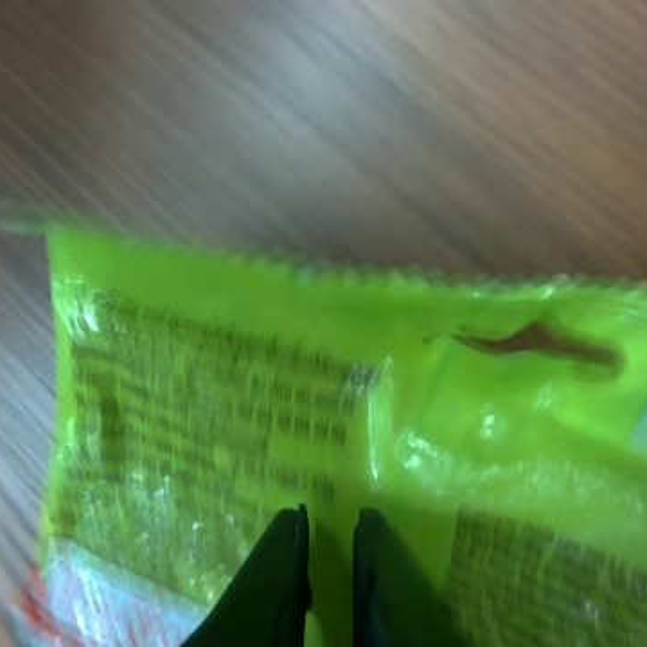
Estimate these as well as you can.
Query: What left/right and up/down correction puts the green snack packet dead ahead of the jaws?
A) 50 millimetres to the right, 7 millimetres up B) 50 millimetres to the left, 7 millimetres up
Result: A
